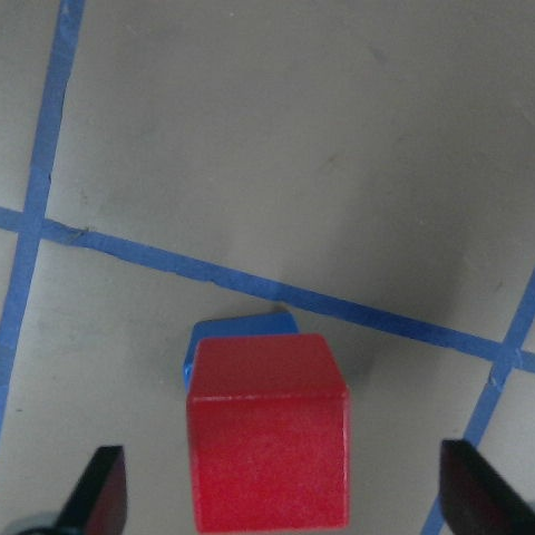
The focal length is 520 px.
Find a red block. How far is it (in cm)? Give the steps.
Position in the image: (269, 398)
Opposite edges: (188, 435), (348, 430)
Size in the image = √((348 − 188)² + (435 − 430)²) = 160 px
Physical size ≈ 4.9 cm
Depth = focal length × physical size ÷ size in the image = 520 × 4.9 ÷ 160 = 15.9 cm
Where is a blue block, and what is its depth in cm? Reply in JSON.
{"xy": [266, 323], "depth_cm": 23.7}
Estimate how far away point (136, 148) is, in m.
0.231
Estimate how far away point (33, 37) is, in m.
0.219
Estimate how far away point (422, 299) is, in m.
0.248
